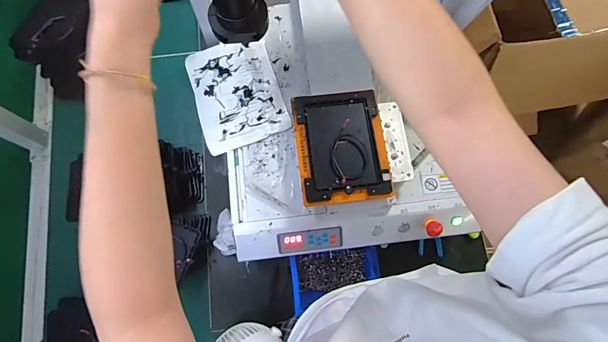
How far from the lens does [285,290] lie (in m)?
0.73

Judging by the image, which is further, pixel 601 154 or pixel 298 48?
pixel 601 154

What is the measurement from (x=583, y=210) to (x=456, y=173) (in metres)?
0.09

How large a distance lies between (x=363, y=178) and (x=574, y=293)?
1.275 ft

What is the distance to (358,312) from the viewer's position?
37.2 cm

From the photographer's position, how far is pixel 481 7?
2.272ft

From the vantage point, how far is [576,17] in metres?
1.02

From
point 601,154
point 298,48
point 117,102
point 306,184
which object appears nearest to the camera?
point 117,102

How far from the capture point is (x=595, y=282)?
0.21m

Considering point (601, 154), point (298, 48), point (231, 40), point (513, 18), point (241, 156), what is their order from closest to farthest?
point (231, 40) < point (241, 156) < point (298, 48) < point (601, 154) < point (513, 18)

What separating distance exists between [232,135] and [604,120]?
1067 millimetres

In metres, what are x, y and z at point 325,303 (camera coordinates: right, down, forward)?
(0.038, 0.229, 0.608)

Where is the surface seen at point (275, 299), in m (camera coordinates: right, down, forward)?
(-0.059, 0.266, 0.729)

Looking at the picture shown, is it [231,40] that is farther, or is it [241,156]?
[241,156]

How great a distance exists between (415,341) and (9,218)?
998 mm

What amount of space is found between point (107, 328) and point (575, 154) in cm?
130.8

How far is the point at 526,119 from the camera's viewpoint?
1.13 meters

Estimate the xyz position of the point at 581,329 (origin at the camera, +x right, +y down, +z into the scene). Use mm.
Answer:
(162, 93, 206)

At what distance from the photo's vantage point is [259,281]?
748mm

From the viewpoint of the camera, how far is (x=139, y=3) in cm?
24.1

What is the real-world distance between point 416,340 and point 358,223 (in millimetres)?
325

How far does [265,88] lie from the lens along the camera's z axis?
27.13 inches

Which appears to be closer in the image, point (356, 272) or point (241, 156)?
point (241, 156)
